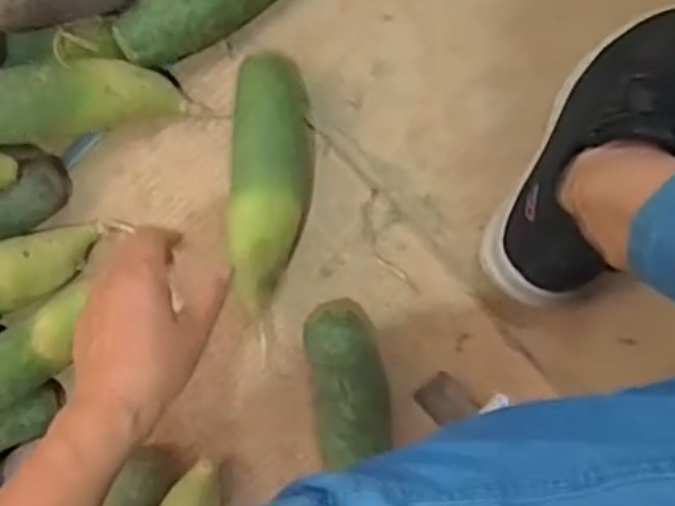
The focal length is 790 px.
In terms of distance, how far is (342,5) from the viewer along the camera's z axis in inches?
24.97

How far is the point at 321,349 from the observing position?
1.939 ft

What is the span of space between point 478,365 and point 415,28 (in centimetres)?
26.7

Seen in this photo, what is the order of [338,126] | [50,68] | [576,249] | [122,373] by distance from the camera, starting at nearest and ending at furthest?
[122,373] < [576,249] < [50,68] < [338,126]

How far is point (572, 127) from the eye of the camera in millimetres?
565

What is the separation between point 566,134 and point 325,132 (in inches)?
7.08

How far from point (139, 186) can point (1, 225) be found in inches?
4.47

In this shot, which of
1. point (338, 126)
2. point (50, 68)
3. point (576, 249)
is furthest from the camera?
point (338, 126)

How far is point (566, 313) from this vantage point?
0.639 metres

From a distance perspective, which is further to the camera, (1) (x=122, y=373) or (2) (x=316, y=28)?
(2) (x=316, y=28)

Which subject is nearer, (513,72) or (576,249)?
(576,249)

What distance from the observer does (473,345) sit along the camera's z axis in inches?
24.98

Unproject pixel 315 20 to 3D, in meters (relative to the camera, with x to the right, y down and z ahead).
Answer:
(-0.020, -0.184, 0.635)

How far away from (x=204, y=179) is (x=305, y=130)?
0.092 metres

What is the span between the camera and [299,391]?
651mm

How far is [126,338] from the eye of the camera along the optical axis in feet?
1.347

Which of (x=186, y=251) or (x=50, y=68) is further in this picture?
(x=186, y=251)

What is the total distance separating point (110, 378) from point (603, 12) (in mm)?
461

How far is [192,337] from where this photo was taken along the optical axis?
437mm

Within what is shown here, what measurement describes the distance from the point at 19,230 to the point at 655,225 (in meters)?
0.459

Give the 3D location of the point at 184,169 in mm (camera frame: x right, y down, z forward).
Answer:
(-127, -68, 645)

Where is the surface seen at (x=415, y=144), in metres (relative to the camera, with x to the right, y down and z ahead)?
(0.059, -0.084, 0.633)

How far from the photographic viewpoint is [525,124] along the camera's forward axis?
62.0 centimetres
